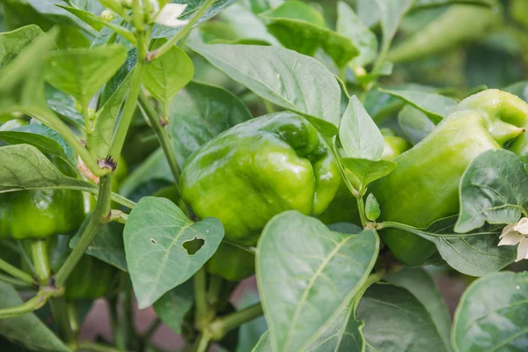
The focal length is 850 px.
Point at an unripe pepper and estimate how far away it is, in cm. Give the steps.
Position in the image: (260, 174)
Opposite edges: (183, 197), (331, 155)
Size in the image = sqrt((331 - 183)**2 + (197 - 155)**2) = 154 px
True size ~ 8.9 cm
Depth = focal length * true size / size in the image = 850 * 8.9 / 154 = 49.1 cm
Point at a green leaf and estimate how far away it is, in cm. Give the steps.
Position in the image: (282, 79)
Opposite edges: (192, 44), (338, 107)
Size in the image = sqrt((338 - 192)**2 + (107 - 44)**2) = 159 px
True size ~ 8.8 cm
Depth = focal length * true size / size in the image = 850 * 8.8 / 159 = 47.0 cm
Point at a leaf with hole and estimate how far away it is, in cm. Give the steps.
Position in the image: (165, 247)
Opposite edges: (135, 292), (187, 217)
Size in the image = sqrt((187 - 135)**2 + (292 - 217)**2) = 91 px
True size ~ 4.7 cm
Depth = focal length * true size / size in the image = 850 * 4.7 / 91 = 43.9 cm
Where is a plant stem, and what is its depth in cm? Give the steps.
Position in the image: (129, 100)
Opposite edges: (114, 159), (144, 34)
Size in the image = sqrt((144 - 114)**2 + (159 - 34)**2) = 129 px
True size ~ 6.5 cm
Depth = focal length * true size / size in the image = 850 * 6.5 / 129 = 42.8 cm
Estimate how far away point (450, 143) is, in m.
0.461
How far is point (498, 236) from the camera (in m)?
0.469
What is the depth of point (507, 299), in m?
0.434
